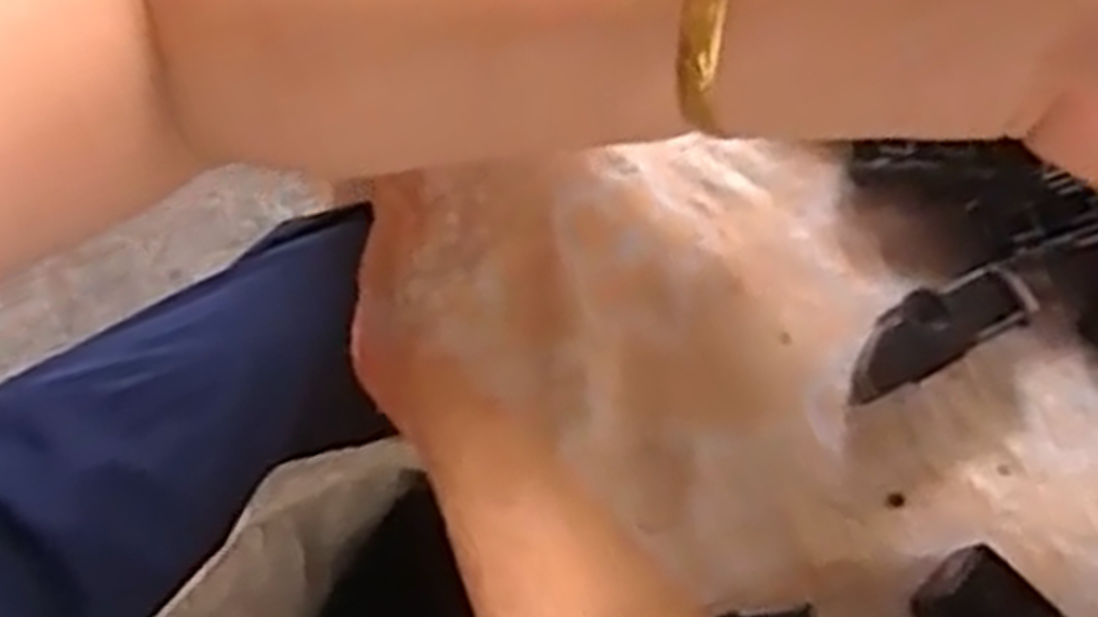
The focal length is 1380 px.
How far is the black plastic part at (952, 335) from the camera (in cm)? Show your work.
Opposite edges: (848, 391), (1033, 293)
Real size ~ 5.0 cm
Apparent size = sqrt((1033 - 848)**2 + (391 - 293)**2) = 209 px
Depth = focal length * real size / apparent size = 1380 * 5.0 / 209 = 33.0 cm
